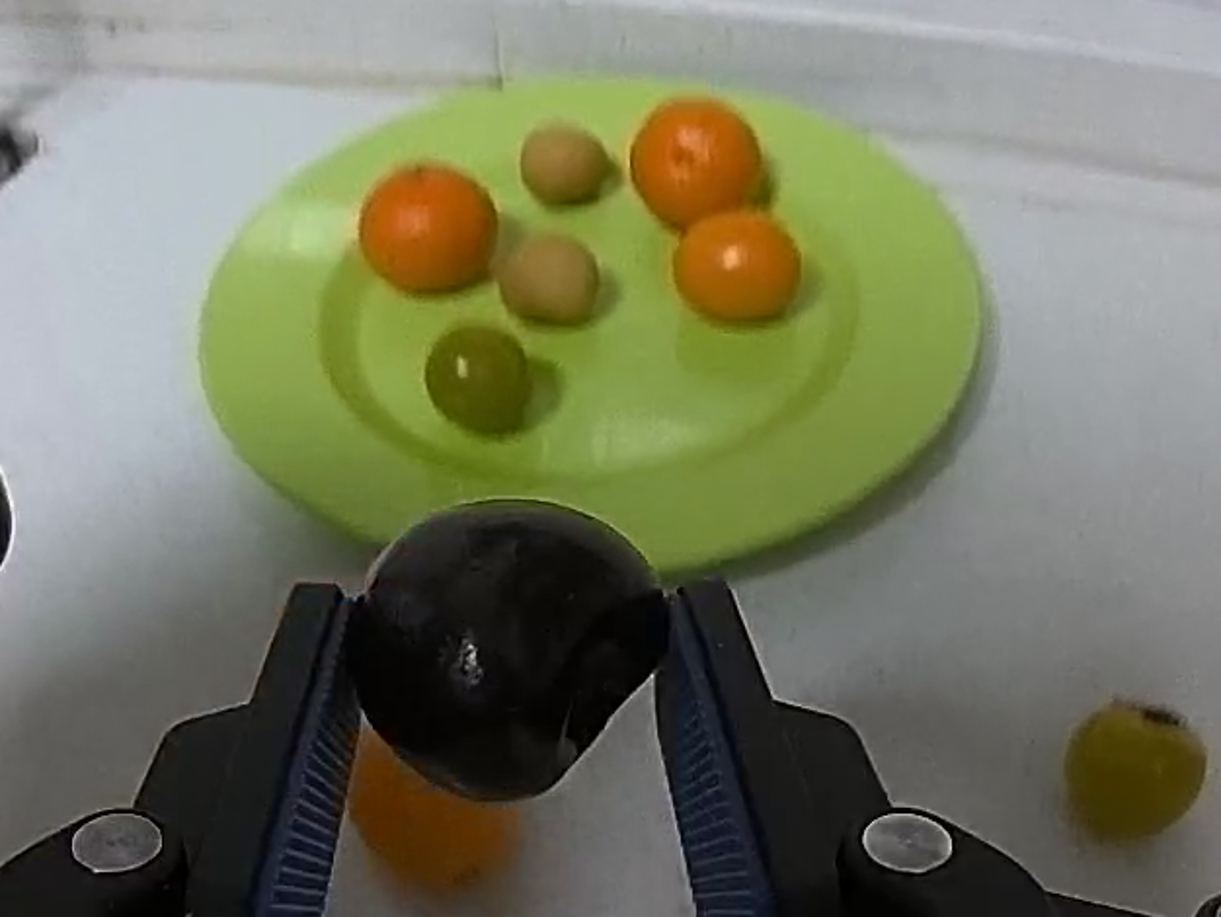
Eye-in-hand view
Q1. Assuming identical actual sizes, which would cover more pixels: the orange oval fruit @ x=689, y=160 or the small yellow-green fruit @ x=1134, y=759?
A1. The small yellow-green fruit

Q2. If the orange oval fruit @ x=689, y=160 and the small orange fruit @ x=430, y=231 traded places, would the orange oval fruit @ x=689, y=160 then be on the left or right of the small orange fruit @ x=430, y=231 in the photo?
A2. Left

Q3. Should a rope on the small yellow-green fruit @ x=1134, y=759 be pulled rightwards to centre it in the frame?
A3. No

Q4. If the left and right halves of the photo were swapped, would the small yellow-green fruit @ x=1134, y=759 end up in the right half?
A4. No

